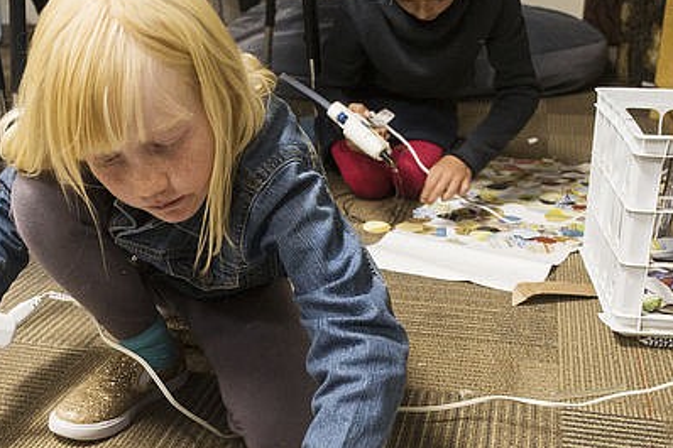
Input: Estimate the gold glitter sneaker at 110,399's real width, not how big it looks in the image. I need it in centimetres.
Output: The true width of the gold glitter sneaker at 110,399 is 6cm.
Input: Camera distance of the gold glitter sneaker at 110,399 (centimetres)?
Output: Measured from the camera, the gold glitter sneaker at 110,399 is 112cm away.
